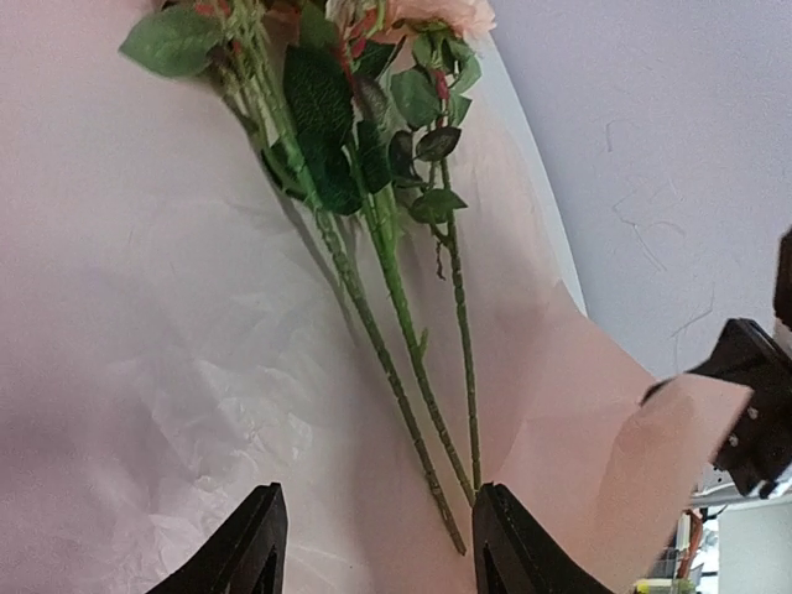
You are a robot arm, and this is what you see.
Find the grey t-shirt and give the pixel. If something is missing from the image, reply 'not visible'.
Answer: not visible
